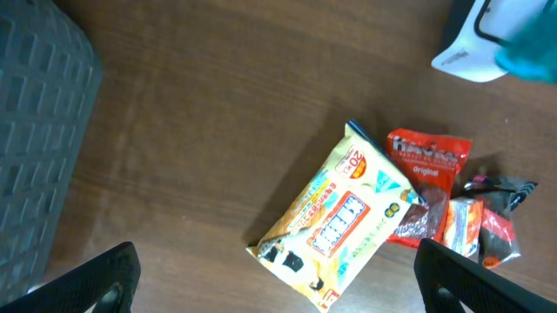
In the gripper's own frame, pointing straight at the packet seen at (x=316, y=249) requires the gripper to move down.
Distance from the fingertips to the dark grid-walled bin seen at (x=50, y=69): 26.5 cm.
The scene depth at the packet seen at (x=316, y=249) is 34.5 cm.
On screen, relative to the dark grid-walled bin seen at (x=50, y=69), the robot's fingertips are lower.
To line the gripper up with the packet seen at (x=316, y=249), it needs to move 4.6 cm right.
